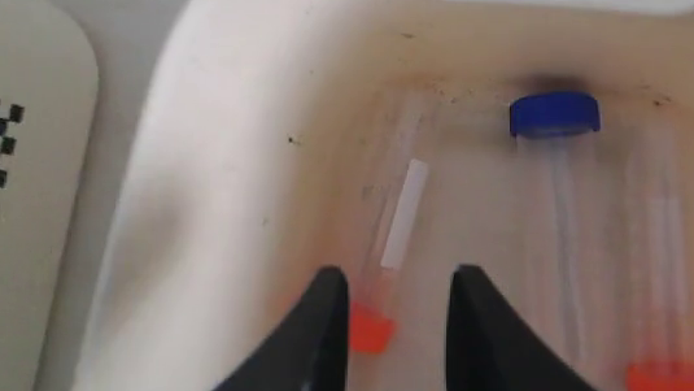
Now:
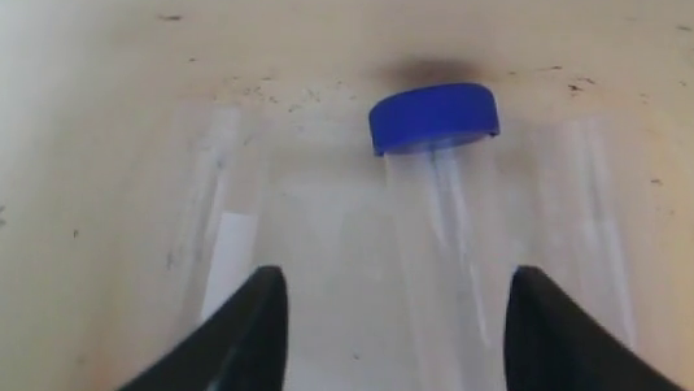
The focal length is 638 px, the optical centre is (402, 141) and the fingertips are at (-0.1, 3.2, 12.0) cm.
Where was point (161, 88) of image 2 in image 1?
[377, 77]
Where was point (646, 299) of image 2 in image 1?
out of view
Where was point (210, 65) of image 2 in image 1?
[410, 65]
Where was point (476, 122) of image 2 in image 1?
[584, 122]
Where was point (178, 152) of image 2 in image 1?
[377, 122]
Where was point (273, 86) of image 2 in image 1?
[443, 84]
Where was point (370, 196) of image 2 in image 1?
[505, 166]
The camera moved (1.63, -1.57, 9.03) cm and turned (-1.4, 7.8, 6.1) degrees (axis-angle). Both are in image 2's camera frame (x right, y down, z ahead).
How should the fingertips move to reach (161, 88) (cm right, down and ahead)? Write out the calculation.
Match in image 1: (377, 77)
Lens distortion: small
Corrected for the turn = (377, 77) rotated by (1.4, -7.8, -6.1) degrees = (281, 68)
Shift in x = 281 − 161 = 120 px
Pixels from centre = 281 − 402 = -121 px
Depth = (focal length × move right − pixels from centre × move ahead) / shift = (638 × 1.63 − (-121) × 9.03) / 120 = (1039.94 − (-1092.63)) / 120 = 2132.57 / 120 = 17.8 cm
Right of the camera = (x − centre x) × depth / focal length = (161 − 402) × 17.8 / 638 = -6.7 cm
Down from the camera = (y − centre y) × depth / focal length = (88 − 141) × 17.8 / 638 = -1.5 cm
Offset = (right, down, depth) − fingertips = (-6.7, -1.5, 17.8) − (-0.1, 3.2, 12.0) = (-6.6, -4.7, 5.8) cm
Would closing now pinch that exact spot? no
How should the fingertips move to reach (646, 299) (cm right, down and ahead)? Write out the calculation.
Match in image 1: out of view, so can't triangulate
Depth by eye ≈ 18.5 cm
Right of the camera = (x − centre x) × depth / focal length = (646 − 402) × 18.5 / 638 = 7.1 cm
Down from the camera = (y − centre y) × depth / focal length = (299 − 141) × 18.5 / 638 = 4.6 cm
Offset = (right, down, depth) − fingertips = (7.1, 4.6, 18.5) − (-0.1, 3.2, 12.0) = (7.2, 1.4, 6.5) cm
Would closing now pinch that exact spot? no
